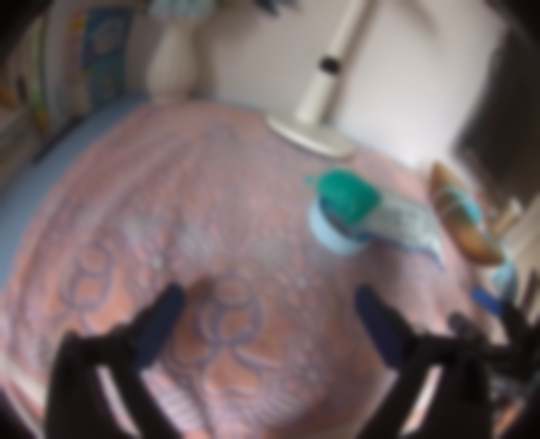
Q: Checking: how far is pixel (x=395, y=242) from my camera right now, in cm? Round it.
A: 17 cm.
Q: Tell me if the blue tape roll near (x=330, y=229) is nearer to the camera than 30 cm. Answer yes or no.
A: Yes.
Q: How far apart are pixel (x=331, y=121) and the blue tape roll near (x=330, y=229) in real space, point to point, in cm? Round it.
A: 34 cm.
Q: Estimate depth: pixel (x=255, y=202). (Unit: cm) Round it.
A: 18 cm.
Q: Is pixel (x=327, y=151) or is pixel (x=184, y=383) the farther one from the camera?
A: Pixel (x=327, y=151).
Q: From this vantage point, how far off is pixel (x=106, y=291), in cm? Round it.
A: 9 cm.
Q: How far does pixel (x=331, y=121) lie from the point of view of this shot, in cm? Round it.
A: 40 cm.
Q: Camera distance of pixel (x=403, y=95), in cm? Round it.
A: 32 cm.
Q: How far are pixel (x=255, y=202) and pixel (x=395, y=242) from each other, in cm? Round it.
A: 13 cm.
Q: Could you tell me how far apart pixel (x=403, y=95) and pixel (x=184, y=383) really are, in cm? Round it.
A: 56 cm.
